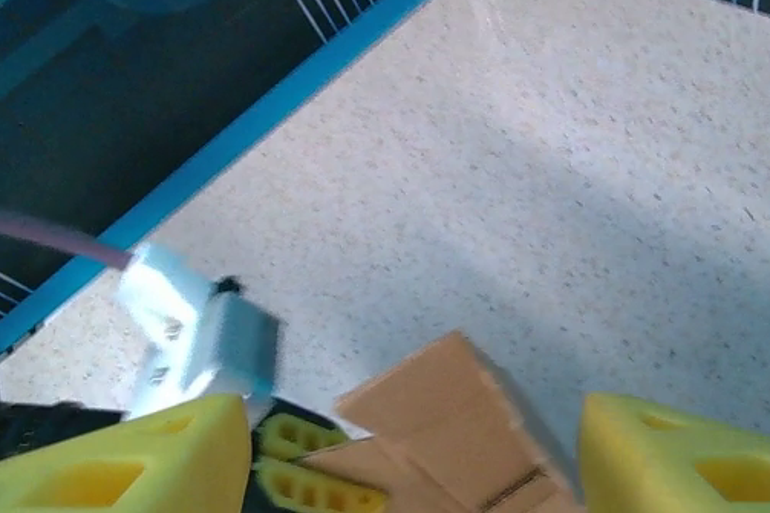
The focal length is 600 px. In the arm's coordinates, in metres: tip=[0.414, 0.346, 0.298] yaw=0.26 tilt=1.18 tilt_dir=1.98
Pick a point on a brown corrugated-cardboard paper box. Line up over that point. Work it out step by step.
Brown corrugated-cardboard paper box: at (467, 463)
Going straight down, the gripper lands: below the image
Error right in the image: about -0.037 m
Error up in the image: about 0.043 m
Image right, in the arm's axes = (cos(yaw), sin(yaw)) = (cos(0.26), sin(0.26)) = (0.966, 0.257)
Image up, in the arm's axes = (-sin(yaw), cos(yaw)) = (-0.257, 0.966)
Move = error right * image right + error up * image up = -0.037 * (0.966, 0.257) + 0.043 * (-0.257, 0.966) = (-0.047, 0.032) m
New position = tip + move = (0.414, 0.346) + (-0.047, 0.032) = (0.367, 0.378) m
Length of the move = sqrt((-0.047)^2 + 0.032^2) = 0.057 m
Lined up before the move (within 0.02 m)? 0.057 >= 0.02, so no
